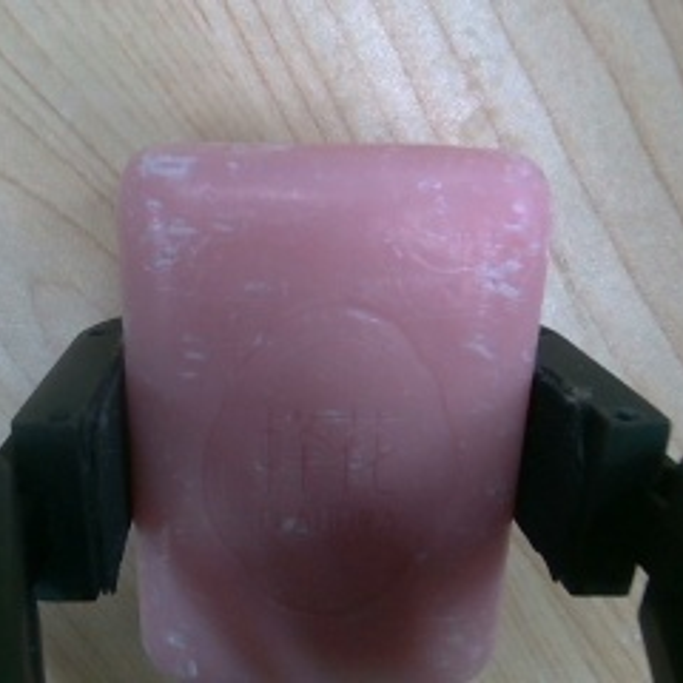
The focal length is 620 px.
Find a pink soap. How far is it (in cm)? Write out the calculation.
Location: (331, 396)
Edge pixels: (132, 414), (525, 414)
Apparent span = 525 - 132 = 393 px
True span ≈ 4.4 cm
Depth = focal length * true span / apparent span = 620 * 4.4 / 393 = 6.9 cm
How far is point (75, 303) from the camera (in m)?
0.10
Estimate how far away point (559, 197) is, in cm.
9.6
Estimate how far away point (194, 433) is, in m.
0.07
